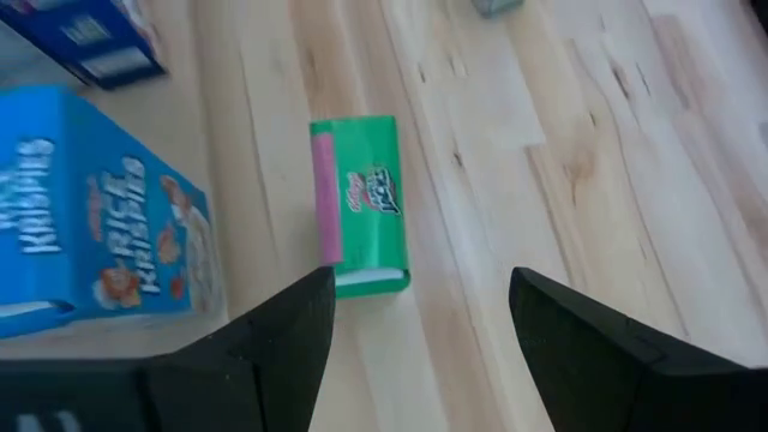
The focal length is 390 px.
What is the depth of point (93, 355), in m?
0.248
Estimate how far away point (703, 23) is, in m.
0.340
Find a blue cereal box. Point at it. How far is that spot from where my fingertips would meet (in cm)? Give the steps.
Where the fingertips would meet: at (426, 285), depth ≈ 10.9 cm
Blue cereal box: at (108, 251), depth ≈ 13.0 cm
Ahead = object depth - fingertip depth = 13.0 - 10.9 = 2.1 cm
Right of the fingertips ≈ -10.5 cm
Down from the fingertips ≈ -0.8 cm
Total distance = √(ahead² + right² + down²) = √(2.1² + (-10.5)² + (-0.8)²) = 10.7 cm
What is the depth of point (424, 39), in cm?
32.5
